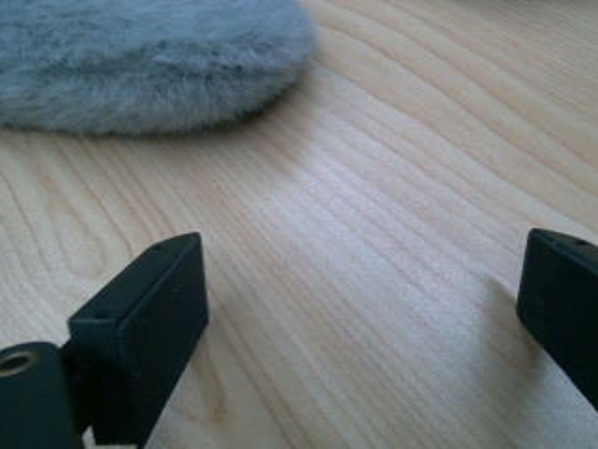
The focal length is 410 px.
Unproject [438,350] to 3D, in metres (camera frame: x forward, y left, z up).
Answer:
(0.095, -0.033, -0.030)

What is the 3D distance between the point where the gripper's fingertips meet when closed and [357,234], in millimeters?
4

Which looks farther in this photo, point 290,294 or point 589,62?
point 589,62

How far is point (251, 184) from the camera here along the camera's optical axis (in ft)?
0.401

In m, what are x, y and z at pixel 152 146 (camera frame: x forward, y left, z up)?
(0.132, 0.046, 0.025)

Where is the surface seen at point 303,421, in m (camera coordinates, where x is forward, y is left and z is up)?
(0.090, -0.001, -0.044)

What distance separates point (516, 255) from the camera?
105mm

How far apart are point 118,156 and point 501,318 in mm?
120

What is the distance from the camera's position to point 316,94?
13.9cm

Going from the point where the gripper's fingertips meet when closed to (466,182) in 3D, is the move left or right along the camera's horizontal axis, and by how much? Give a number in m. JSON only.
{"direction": "right", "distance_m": 0.033}

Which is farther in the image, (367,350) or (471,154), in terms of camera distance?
(471,154)

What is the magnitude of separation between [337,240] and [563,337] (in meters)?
0.058

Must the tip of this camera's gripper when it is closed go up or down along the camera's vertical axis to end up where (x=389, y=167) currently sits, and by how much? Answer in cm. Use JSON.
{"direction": "up", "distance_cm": 2.4}

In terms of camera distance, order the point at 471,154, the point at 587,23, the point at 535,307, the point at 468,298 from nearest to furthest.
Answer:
the point at 535,307 < the point at 468,298 < the point at 471,154 < the point at 587,23

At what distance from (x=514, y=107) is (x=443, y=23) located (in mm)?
48

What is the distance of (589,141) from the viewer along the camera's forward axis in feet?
0.402

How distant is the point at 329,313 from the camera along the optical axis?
0.101 m

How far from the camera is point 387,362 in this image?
3.72 inches

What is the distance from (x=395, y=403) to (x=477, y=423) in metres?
0.018

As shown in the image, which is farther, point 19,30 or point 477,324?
point 19,30

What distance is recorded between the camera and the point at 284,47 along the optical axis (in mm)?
106

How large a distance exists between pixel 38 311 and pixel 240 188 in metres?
0.060

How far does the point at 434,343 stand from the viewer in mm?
96

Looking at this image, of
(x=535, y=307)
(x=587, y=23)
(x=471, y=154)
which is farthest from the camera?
(x=587, y=23)

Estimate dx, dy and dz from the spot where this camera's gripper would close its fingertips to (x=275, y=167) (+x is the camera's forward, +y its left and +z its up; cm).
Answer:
(1.3, 2.3, 2.4)

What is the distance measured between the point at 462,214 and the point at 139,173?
0.097 meters

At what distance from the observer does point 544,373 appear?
91 mm
